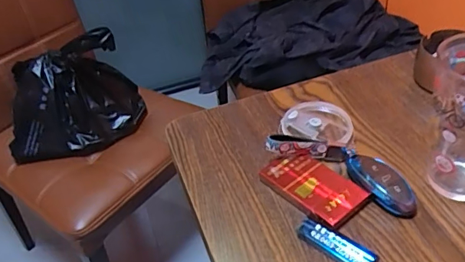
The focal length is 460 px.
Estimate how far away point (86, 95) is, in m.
0.939
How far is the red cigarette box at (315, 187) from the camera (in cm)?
47.5
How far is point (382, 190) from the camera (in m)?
0.450
